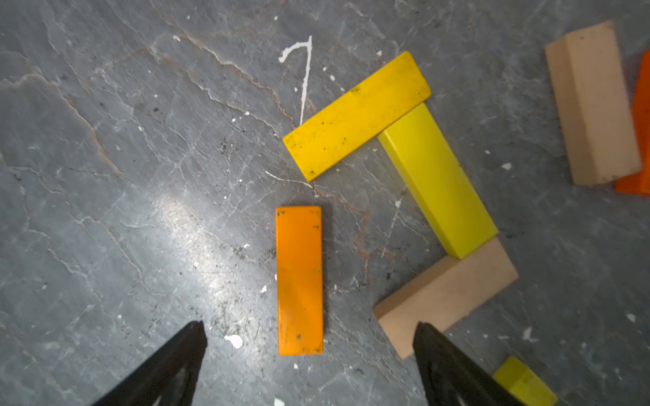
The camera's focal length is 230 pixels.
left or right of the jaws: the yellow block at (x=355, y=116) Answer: right
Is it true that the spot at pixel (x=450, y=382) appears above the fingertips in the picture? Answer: no
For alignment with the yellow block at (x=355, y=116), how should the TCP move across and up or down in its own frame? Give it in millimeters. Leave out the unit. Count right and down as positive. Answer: (24, -71)
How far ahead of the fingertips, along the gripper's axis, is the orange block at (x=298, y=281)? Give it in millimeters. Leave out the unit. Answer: 42
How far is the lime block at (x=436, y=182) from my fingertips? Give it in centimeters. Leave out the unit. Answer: 10.5
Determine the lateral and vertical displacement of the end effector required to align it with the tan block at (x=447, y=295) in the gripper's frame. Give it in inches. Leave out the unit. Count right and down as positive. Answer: (3.2, 0.9)
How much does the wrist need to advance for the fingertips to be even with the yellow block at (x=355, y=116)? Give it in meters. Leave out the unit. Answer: 0.078
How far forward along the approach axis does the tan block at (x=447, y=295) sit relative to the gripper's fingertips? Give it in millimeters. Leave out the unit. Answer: 40
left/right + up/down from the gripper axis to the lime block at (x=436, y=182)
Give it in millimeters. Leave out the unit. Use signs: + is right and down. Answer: (73, -37)
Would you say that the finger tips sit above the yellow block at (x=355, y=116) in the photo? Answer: no
